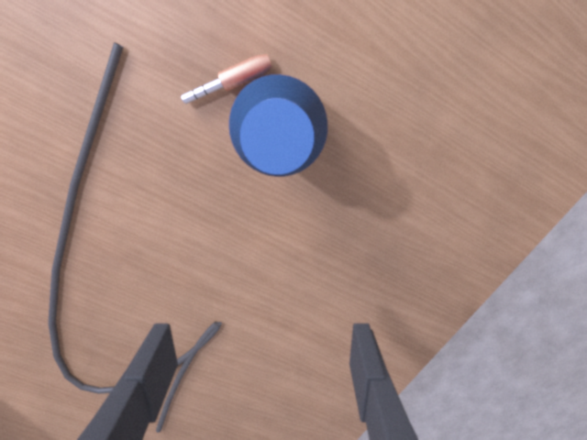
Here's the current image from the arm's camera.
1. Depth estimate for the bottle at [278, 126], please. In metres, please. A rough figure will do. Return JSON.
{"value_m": 0.13}
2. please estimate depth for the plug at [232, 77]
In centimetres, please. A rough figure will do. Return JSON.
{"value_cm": 21}
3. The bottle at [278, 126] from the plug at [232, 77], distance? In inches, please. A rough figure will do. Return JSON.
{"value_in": 4}
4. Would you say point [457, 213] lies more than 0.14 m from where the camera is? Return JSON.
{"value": true}
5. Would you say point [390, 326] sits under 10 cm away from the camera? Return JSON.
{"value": false}
